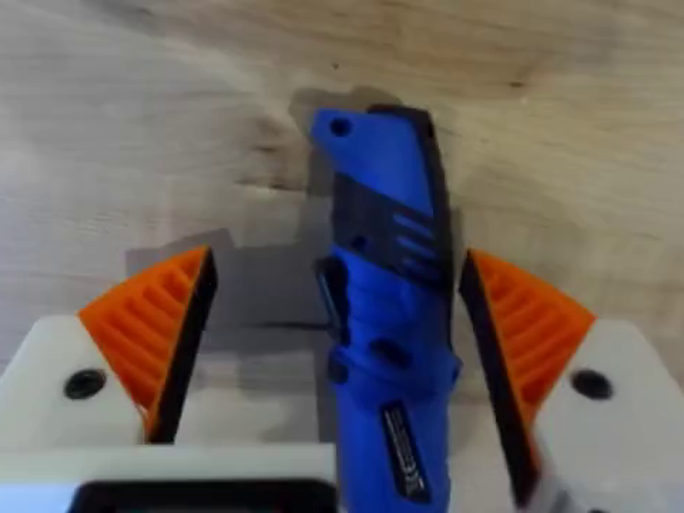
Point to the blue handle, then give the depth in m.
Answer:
[385,308], 0.194 m

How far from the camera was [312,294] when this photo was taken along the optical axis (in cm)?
22.8

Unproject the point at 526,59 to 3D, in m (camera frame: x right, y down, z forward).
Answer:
(0.077, -0.083, 0.218)

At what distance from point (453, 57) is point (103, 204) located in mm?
152

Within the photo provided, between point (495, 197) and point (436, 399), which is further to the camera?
point (495, 197)

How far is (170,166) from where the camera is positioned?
203 mm

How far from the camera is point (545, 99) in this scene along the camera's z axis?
0.224m

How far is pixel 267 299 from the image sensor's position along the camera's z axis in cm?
22.5

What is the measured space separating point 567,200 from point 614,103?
46mm

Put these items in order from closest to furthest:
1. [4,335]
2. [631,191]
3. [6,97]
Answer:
[6,97]
[4,335]
[631,191]

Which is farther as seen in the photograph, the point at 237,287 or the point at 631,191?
the point at 631,191

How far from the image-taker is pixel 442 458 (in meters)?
0.217

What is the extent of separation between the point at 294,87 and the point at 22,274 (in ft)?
0.428

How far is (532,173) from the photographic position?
23.2 cm

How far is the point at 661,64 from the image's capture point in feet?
0.754

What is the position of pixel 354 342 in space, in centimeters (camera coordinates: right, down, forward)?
(0.4, 3.3, 19.9)

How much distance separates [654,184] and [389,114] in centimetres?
14.0

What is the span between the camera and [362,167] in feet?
0.603
